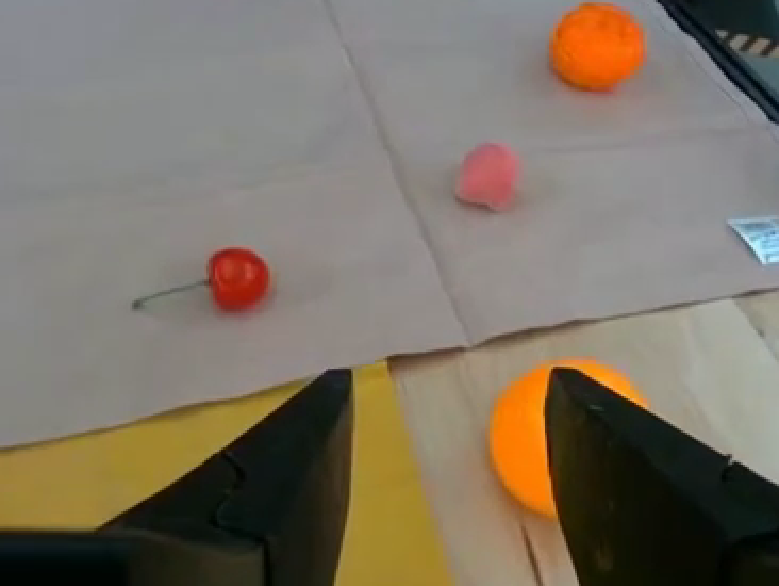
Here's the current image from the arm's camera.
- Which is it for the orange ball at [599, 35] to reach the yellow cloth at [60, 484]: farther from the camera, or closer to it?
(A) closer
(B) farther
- (A) closer
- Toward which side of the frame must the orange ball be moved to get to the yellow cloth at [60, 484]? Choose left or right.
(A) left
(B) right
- (A) left
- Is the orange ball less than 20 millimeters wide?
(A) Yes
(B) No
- (B) No
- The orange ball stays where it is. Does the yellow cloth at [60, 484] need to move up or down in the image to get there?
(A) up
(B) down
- (A) up
